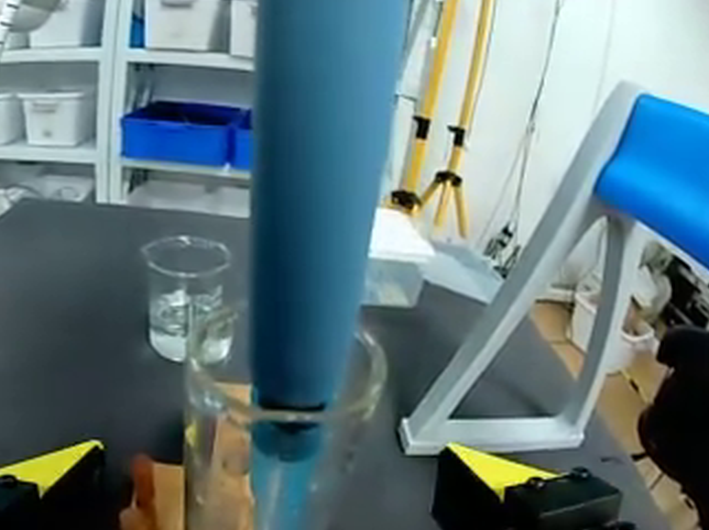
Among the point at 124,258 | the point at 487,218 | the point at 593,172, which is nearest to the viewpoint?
the point at 593,172

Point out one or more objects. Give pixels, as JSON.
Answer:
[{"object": "tube", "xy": [219, 520]}]

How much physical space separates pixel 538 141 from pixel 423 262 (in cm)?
228.1

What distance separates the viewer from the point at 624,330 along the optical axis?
77.60 inches

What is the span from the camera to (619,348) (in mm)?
1917

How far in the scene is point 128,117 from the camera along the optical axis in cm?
158.1

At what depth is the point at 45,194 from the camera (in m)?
1.70

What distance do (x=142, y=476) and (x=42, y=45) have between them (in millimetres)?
1914

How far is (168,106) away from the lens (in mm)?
1938

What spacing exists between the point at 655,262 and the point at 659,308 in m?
0.35

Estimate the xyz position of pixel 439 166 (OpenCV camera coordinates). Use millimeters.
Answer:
(447, -510, 2350)

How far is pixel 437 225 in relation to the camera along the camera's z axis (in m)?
2.08

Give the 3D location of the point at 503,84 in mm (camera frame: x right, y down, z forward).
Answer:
(808, -941, 2237)

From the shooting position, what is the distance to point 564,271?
271.7 cm

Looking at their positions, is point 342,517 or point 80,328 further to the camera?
point 80,328

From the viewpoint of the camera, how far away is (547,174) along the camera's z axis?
2.51 metres

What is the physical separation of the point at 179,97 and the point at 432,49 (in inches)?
48.38

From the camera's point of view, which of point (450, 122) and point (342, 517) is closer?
point (342, 517)
